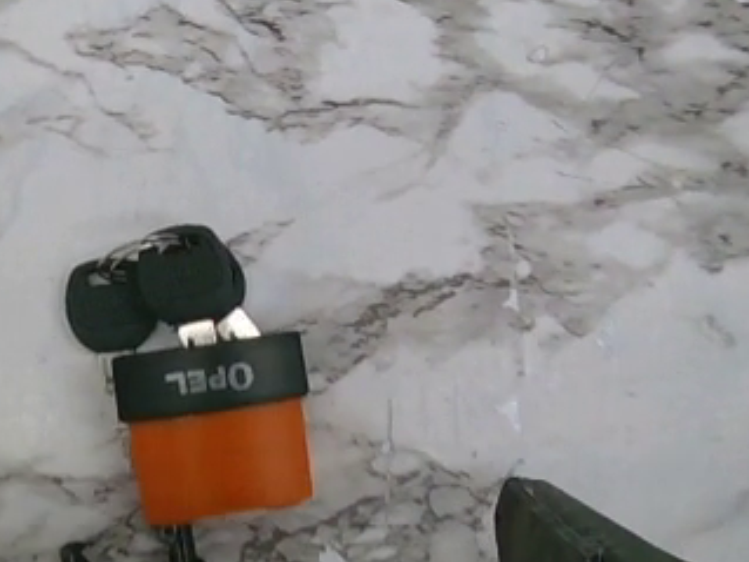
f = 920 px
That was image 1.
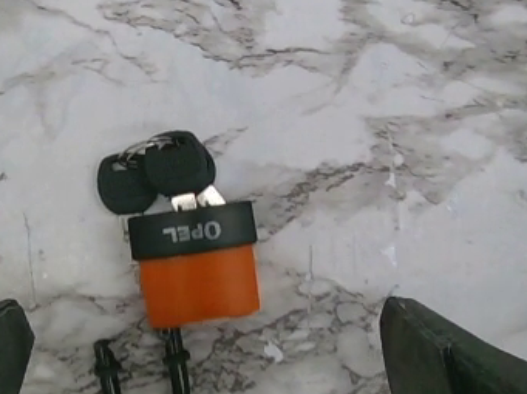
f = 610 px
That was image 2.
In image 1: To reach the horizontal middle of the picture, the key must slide right.
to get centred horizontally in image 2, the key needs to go right.
